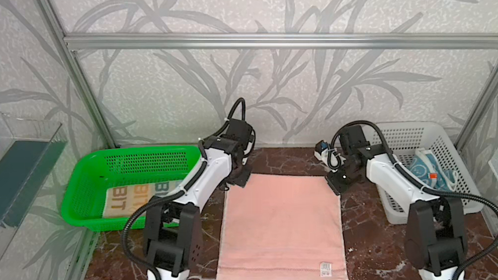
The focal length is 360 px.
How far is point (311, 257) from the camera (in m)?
0.969
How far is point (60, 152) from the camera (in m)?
0.780
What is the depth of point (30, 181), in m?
0.672
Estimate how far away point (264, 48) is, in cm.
101.4
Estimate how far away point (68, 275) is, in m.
1.001
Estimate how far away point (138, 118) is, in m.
1.191
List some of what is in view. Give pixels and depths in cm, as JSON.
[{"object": "aluminium cage frame", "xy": [75, 44], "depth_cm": 95.5}]
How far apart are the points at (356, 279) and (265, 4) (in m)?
0.738
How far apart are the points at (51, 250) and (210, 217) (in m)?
0.417
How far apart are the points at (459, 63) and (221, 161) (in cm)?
77.0
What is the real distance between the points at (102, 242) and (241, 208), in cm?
39.3
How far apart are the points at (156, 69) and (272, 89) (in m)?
0.345
